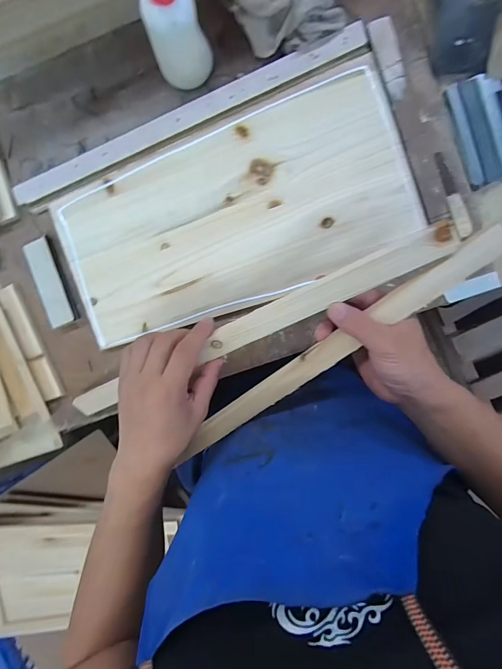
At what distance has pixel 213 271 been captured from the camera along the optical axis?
418 mm

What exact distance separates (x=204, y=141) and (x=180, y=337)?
244 mm

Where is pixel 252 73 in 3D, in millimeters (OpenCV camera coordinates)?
(2, -306, 396)

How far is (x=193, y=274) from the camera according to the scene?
1.384 feet

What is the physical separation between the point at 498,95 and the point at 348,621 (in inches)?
21.27

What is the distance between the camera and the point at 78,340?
0.444 metres

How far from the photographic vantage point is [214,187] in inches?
16.14

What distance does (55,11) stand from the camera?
1.371 feet

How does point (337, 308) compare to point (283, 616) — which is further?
point (337, 308)

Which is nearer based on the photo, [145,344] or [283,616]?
[283,616]

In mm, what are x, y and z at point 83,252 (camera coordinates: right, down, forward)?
(-213, -103, 428)

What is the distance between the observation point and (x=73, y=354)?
0.445 m

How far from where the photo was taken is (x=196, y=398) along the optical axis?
353 millimetres

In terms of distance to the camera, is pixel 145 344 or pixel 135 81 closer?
pixel 145 344

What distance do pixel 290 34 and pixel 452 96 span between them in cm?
19.9

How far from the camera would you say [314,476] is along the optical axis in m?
0.288

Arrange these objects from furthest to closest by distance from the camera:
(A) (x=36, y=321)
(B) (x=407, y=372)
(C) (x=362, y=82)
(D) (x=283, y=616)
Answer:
(A) (x=36, y=321), (C) (x=362, y=82), (B) (x=407, y=372), (D) (x=283, y=616)

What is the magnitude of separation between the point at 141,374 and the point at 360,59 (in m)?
0.427

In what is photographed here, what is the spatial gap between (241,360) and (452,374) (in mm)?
898

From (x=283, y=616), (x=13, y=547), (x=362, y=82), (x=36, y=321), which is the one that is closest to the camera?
(x=283, y=616)

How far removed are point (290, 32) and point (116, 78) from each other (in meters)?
0.218

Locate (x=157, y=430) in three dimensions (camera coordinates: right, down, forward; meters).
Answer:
(-0.087, 0.089, 0.316)

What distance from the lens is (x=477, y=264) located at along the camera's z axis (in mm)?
291
